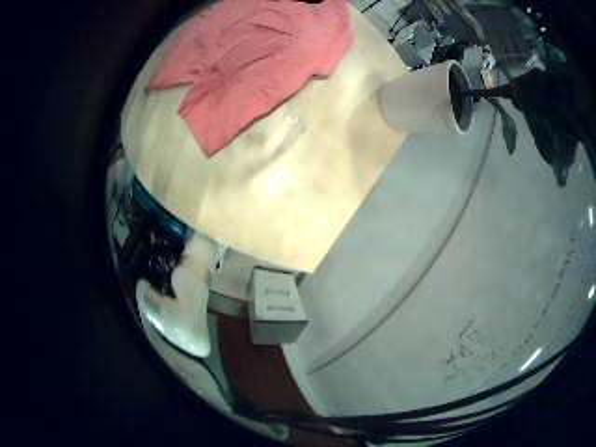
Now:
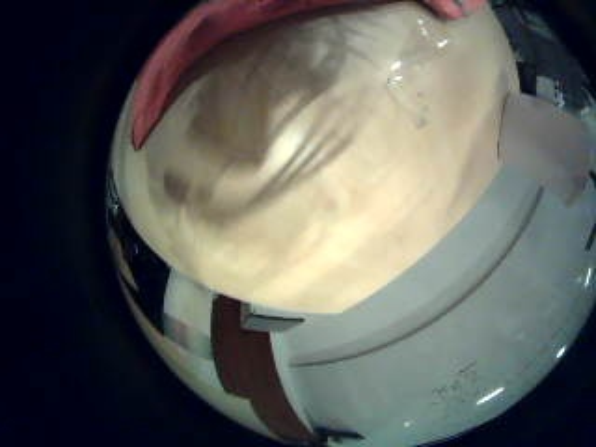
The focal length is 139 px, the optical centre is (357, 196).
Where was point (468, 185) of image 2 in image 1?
[364, 153]
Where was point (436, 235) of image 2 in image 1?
[358, 191]
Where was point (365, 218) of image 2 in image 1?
[293, 177]
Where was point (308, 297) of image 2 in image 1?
[279, 243]
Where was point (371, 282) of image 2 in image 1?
[321, 231]
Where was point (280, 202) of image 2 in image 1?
[255, 171]
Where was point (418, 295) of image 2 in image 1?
[395, 266]
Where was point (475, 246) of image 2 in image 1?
[433, 211]
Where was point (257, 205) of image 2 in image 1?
[247, 174]
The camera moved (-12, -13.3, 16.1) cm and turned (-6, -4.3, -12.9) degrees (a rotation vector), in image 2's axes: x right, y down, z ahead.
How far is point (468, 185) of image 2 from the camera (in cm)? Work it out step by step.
Match in image 1: (364, 153)
Lens distortion: too large to triangulate
Estimated depth ≈ 20.8 cm
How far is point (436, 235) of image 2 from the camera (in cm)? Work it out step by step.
Match in image 1: (358, 191)
Lens distortion: too large to triangulate
Estimated depth ≈ 25.5 cm
